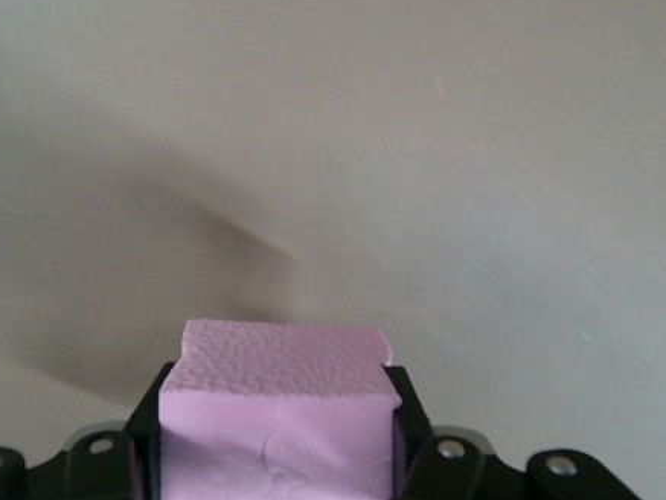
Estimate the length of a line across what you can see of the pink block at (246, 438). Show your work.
True size ≈ 5.0 cm
Edges: (161, 434), (391, 446)
Apparent size = sqrt((391 - 161)^2 + (446 - 434)^2) = 230 px
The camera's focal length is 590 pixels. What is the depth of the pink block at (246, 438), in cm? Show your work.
Depth = focal length * true size / apparent size = 590 * 5.0 / 230 = 12.8 cm
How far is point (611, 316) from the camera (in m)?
0.26
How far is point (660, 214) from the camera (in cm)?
25.9
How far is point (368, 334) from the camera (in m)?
0.17
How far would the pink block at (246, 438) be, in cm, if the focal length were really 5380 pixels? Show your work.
Depth = focal length * true size / apparent size = 5380 * 5.0 / 230 = 117.0 cm
